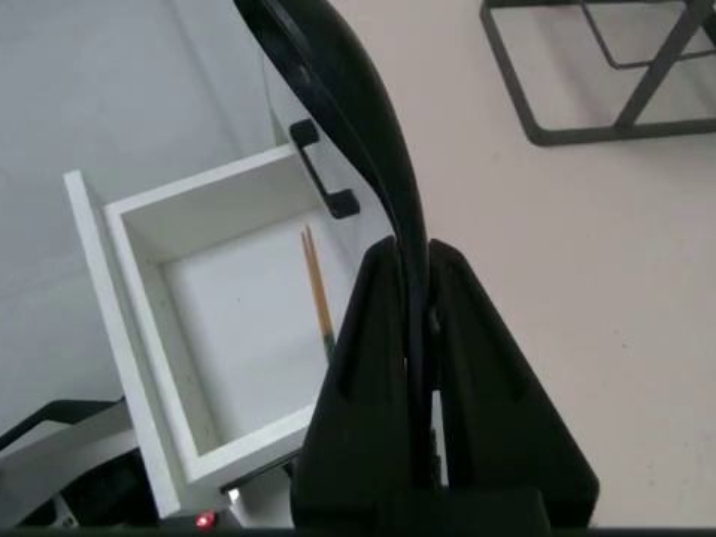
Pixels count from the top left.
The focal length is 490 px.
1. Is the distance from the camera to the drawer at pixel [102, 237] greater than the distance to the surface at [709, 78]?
Yes.
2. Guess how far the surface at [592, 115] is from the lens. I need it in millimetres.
266
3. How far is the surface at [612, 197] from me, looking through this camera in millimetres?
252
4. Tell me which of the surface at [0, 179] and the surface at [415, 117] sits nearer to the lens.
surface at [415, 117]
